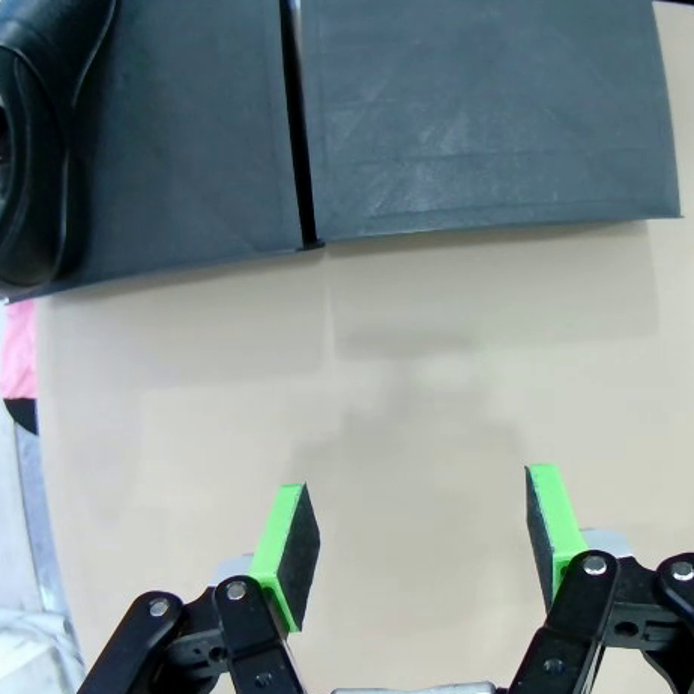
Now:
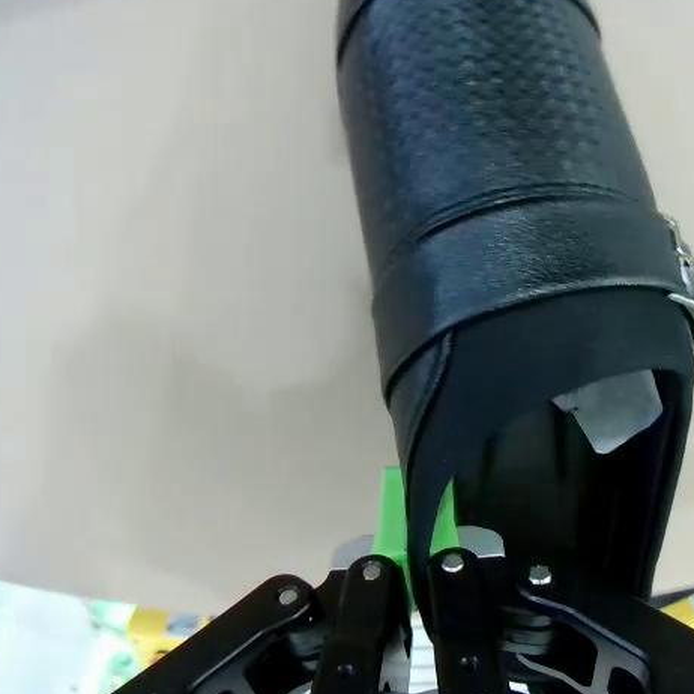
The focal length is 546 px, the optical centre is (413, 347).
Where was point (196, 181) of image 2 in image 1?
[688, 460]
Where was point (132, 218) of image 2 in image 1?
[652, 485]
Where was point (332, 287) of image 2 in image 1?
out of view
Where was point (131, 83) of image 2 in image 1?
[650, 403]
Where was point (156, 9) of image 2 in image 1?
[660, 357]
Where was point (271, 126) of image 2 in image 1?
out of view
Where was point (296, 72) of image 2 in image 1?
out of view
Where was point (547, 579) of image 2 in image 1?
on the gripper
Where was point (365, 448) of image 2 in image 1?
out of view
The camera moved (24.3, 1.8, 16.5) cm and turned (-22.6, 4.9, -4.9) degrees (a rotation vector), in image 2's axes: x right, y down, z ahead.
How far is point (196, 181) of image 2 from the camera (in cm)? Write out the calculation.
Match in image 1: (688, 460)
Lens distortion: too large to triangulate
Depth ≈ 19.5 cm
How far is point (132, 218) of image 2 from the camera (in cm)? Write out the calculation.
Match in image 1: (652, 485)
Lens distortion: too large to triangulate
Depth ≈ 19.8 cm
